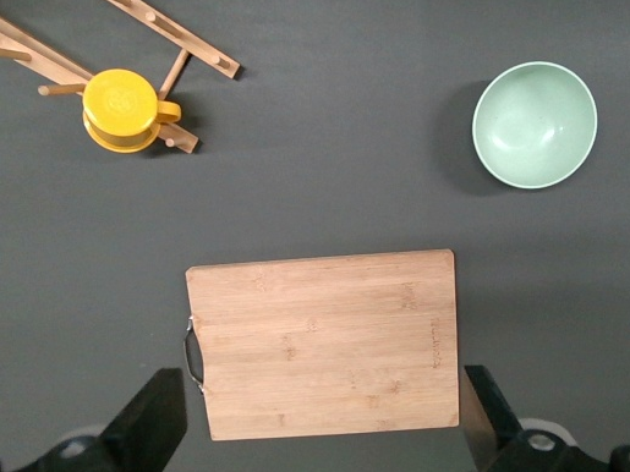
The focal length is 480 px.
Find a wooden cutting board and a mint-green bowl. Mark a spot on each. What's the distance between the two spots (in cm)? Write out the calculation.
Wooden cutting board: pixel (322, 346), depth ≈ 60.1 cm
Mint-green bowl: pixel (535, 126), depth ≈ 55.0 cm
Difference across the image ≈ 36.8 cm
Depth difference = 60.1 - 55.0 = 5.1 cm
Total distance = sqrt(difference across the image^2 + depth difference^2) = sqrt(36.8^2 + 5.1^2) = 37.2 cm
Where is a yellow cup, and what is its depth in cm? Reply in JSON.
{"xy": [124, 114], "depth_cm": 45.8}
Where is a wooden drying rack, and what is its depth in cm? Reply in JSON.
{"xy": [1, 38], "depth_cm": 48.3}
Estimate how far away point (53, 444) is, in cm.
64.5
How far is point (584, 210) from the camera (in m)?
0.58
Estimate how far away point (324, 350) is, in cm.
60.2
